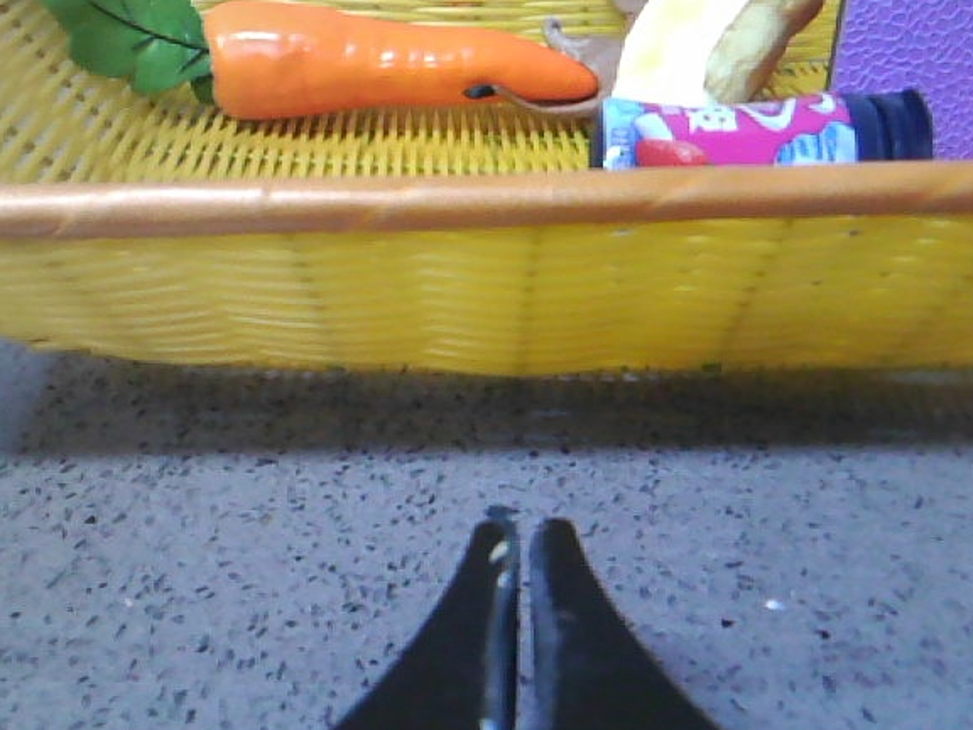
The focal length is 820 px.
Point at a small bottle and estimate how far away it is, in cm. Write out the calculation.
Position in the image: (825, 127)
Edge pixels: (594, 134), (932, 125)
Apparent size = √((932 - 594)² + (134 - 125)²) = 338 px
Physical size ≈ 8.0 cm
Distance = focal length · physical size / apparent size = 820 · 8.0 / 338 = 19.4 cm
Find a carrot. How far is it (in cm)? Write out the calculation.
Position in the image: (288, 59)
Edge pixels: (211, 59), (573, 59)
Apparent size = 573 - 211 = 362 px
Physical size ≈ 13.1 cm
Distance = focal length · physical size / apparent size = 820 · 13.1 / 362 = 29.7 cm
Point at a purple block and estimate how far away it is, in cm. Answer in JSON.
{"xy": [960, 34], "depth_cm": 25.2}
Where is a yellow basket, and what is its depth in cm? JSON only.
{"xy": [164, 232], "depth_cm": 13.7}
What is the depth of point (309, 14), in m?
0.299
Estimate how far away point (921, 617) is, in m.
0.158
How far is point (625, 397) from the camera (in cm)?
20.4
